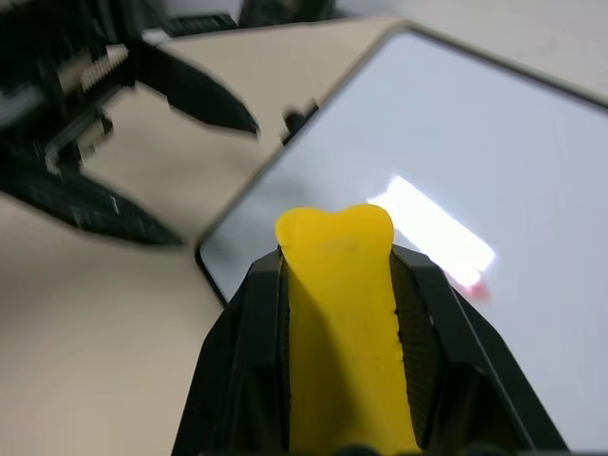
**Question:** Locate the eraser and estimate the distance from the camera (inches). (Use "n/a" if it's out of view.)
**Answer:** x=343, y=323, 3.4 inches

**Question:** Give me the range from the camera to pixel x=476, y=344.
**Answer:** 2.5 inches

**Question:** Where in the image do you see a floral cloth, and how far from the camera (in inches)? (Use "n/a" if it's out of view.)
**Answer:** n/a

**Question:** How far is the scale from where the picture was taken? (Use "n/a" if it's out of view.)
**Answer:** n/a

